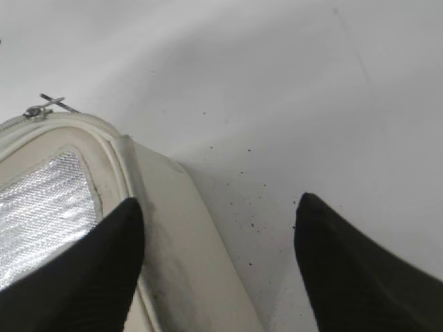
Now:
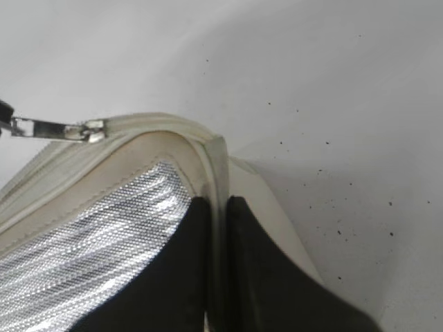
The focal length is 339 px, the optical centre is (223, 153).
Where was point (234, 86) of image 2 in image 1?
[175, 96]
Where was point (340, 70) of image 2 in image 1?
[263, 91]
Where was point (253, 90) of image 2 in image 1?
[192, 101]
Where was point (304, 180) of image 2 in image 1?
[228, 180]
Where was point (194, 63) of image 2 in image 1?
[142, 73]
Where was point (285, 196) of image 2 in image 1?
[211, 193]
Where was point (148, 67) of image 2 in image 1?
[99, 72]
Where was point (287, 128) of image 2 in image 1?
[217, 135]
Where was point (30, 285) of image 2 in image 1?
out of view
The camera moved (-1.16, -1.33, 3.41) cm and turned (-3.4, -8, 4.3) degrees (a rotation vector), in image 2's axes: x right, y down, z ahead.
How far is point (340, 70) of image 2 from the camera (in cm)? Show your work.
Same point in image 1: (263, 91)
Lens distortion: small
With the camera's turn undone = (263, 91) rotated by (3.4, 8, -4.3) degrees = (307, 63)
Disparity in x = 307 - 340 = -33 px
Pixels from centre = 307 - 223 = 84 px
Depth = (focal length * move right - pixels from centre * move ahead) / disparity = (339 * (-1.16) - 84 * 3.41) / (-33) = (-393.24 - 286.44) / (-33) = -679.68 / (-33) = 20.6 cm
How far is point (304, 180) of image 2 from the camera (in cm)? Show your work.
Same point in image 1: (228, 180)
Lens distortion: small
With the camera's turn undone = (228, 180) rotated by (3.4, 8, -4.3) degrees = (277, 158)
Disparity in x = 277 - 304 = -27 px
Pixels from centre = 277 - 223 = 54 px
Depth = (focal length * move right - pixels from centre * move ahead) / disparity = (339 * (-1.16) - 54 * 3.41) / (-27) = (-393.24 - 184.14) / (-27) = -577.38 / (-27) = 21.4 cm
